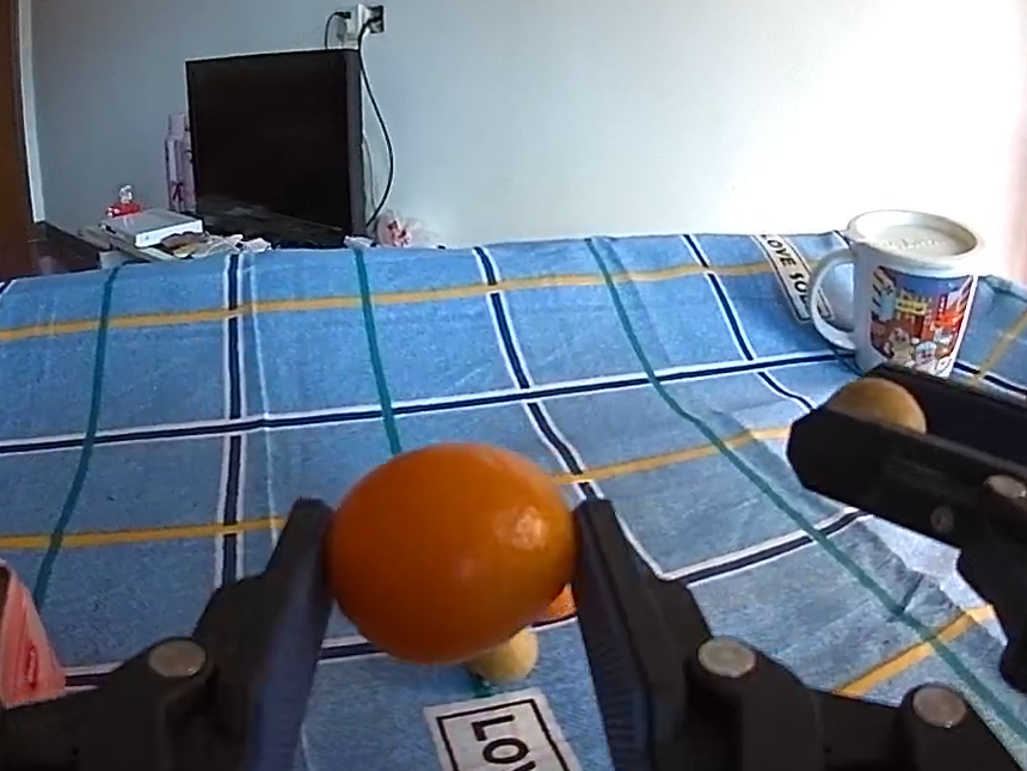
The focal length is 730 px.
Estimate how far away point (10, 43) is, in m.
3.472
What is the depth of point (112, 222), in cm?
218.0
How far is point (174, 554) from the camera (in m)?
0.267
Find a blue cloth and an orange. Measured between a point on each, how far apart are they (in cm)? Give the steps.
Blue cloth: pixel (234, 403), depth ≈ 36.6 cm
Orange: pixel (451, 552), depth ≈ 9.9 cm
Gap across the image ≈ 11.2 cm
Depth gap = 36.6 - 9.9 = 26.7 cm
Total distance = sqrt(gap across the image^2 + depth gap^2) = sqrt(11.2^2 + 26.7^2) = 29.0 cm
